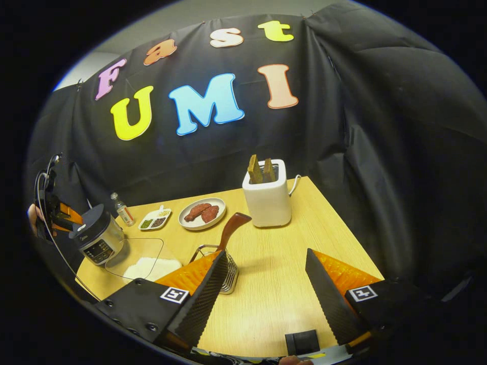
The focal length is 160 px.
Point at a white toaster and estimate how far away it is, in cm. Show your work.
Location: (266, 195)
Edges: (245, 197), (287, 190)
Size in the image = sqrt((287 - 245)^2 + (197 - 190)^2) = 43 px
Physical size ≈ 4.4 cm
Depth = focal length * physical size / size in the image = 160 * 4.4 / 43 = 16.4 cm
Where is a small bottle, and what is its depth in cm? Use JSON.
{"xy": [130, 222], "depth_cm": 21.9}
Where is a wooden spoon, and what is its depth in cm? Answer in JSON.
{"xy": [241, 218], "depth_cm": 10.2}
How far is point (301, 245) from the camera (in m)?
0.150
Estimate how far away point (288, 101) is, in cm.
27.6
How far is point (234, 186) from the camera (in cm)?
33.1
